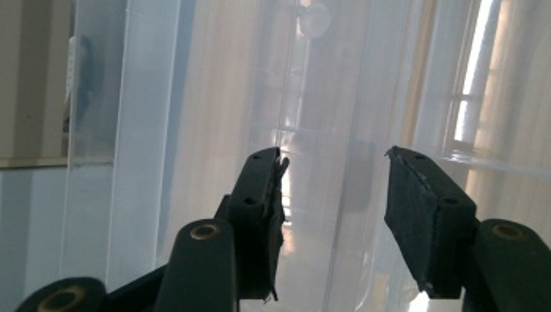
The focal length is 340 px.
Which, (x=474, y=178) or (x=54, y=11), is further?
(x=54, y=11)

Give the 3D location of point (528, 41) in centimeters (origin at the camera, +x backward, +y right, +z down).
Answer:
(-21.9, 17.2, -7.8)

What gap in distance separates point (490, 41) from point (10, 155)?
52.57 inches

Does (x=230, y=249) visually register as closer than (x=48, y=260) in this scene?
Yes

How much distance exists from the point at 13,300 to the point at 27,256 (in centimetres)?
14.9

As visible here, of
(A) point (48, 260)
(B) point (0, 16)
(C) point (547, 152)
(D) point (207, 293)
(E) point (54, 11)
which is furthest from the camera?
(A) point (48, 260)

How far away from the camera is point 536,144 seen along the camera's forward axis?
0.715ft

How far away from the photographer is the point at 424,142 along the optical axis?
26.1 cm

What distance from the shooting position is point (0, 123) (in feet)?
3.589

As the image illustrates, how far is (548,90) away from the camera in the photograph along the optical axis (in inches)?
8.39

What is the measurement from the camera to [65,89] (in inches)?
47.66

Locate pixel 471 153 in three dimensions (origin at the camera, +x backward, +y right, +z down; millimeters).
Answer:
(-242, 145, -2)

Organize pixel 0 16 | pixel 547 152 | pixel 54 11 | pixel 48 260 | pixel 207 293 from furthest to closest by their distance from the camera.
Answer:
pixel 48 260, pixel 54 11, pixel 0 16, pixel 547 152, pixel 207 293

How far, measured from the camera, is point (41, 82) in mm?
1154

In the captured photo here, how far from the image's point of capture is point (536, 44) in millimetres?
216

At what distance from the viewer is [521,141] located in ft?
0.731

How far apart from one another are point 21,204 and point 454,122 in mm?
1318

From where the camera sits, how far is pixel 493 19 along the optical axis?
231 mm

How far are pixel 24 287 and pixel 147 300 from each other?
1.459 metres

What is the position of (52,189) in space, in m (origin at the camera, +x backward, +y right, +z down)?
(-1.208, -0.757, 0.115)

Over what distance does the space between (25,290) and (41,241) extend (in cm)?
16.9

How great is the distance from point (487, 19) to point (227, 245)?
25.8cm

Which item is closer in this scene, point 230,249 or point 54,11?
point 230,249
